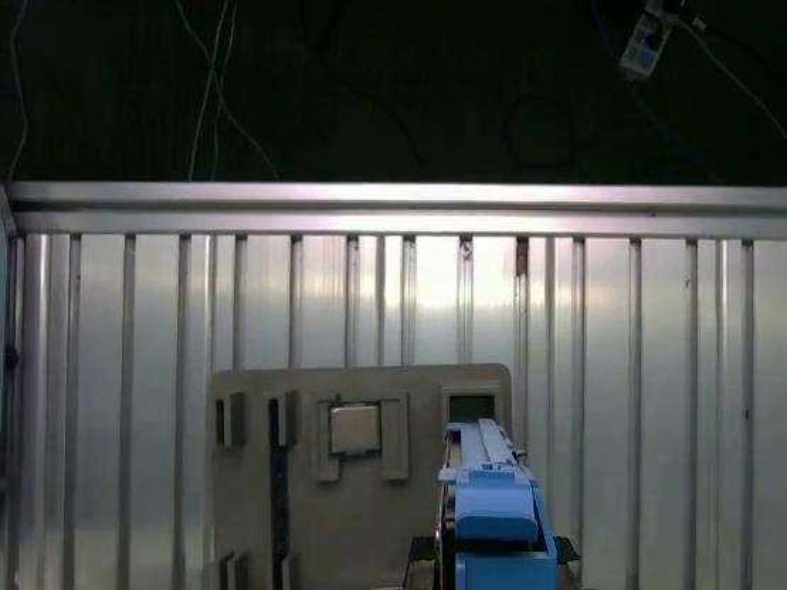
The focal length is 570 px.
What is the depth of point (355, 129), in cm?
121.8
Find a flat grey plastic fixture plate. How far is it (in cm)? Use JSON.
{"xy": [257, 497], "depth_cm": 38.6}
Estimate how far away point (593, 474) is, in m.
0.395
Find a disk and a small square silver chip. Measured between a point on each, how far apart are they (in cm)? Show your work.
Disk: pixel (497, 560), depth ~ 12.1 cm
Small square silver chip: pixel (352, 427), depth ~ 37.8 cm
Difference across the image ~ 7.6 cm
Depth difference = 37.8 - 12.1 = 25.7 cm
Total distance = sqrt(difference across the image**2 + depth difference**2) = sqrt(7.6**2 + 25.7**2) = 26.8 cm
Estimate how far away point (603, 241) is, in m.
0.399
